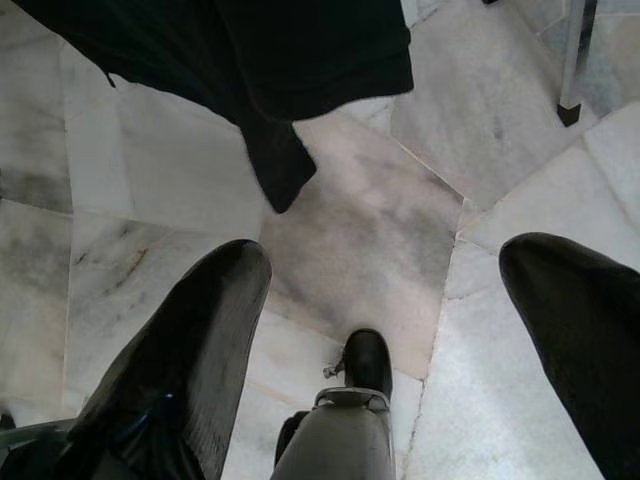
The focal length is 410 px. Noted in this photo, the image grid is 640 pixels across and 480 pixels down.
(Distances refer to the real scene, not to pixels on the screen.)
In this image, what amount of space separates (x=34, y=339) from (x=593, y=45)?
106.3 cm

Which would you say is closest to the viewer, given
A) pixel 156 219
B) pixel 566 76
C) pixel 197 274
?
pixel 197 274

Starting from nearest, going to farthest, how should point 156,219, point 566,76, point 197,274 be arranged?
point 197,274 → point 566,76 → point 156,219

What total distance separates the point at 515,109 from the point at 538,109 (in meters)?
0.035

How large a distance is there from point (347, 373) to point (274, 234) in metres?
0.248

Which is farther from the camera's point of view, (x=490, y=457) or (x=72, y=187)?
(x=72, y=187)

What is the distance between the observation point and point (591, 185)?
619mm

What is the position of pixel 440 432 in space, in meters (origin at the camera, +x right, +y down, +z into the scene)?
(0.183, 0.296, 0.616)

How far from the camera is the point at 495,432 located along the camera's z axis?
60.7 centimetres

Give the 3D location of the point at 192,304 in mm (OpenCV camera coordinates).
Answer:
(-22, 11, 68)

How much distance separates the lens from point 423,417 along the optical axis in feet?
2.036

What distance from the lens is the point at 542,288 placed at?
3.34 inches

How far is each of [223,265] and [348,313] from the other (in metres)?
0.580

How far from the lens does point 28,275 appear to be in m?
0.734

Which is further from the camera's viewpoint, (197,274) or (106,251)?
(106,251)

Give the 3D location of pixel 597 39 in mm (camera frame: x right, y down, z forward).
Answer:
(433, -312, 630)

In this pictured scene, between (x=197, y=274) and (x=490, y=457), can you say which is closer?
(x=197, y=274)

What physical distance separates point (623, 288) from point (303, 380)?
0.626m

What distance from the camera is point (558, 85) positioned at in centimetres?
62.9

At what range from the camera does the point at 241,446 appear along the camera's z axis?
653 millimetres

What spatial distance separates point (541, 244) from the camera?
88mm

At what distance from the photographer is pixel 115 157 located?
0.726 metres

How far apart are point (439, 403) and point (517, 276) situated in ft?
1.946
